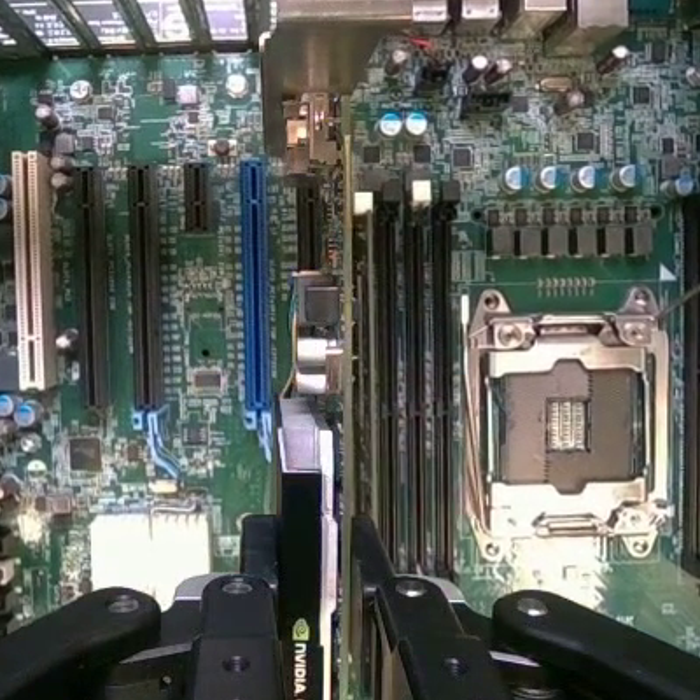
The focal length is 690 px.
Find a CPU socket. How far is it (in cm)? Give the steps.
Pixel: (567, 392)
Edge pixels: (565, 316), (568, 535)
Span in the image = √((568 - 565)² + (535 - 316)²) = 219 px
Physical span ≈ 8.2 cm
Distance from the camera = focal length × physical span / span in the image = 690 × 8.2 / 219 = 25.8 cm
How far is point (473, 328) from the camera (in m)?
0.256
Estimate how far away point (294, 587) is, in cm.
14.5
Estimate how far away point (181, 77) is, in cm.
25.5
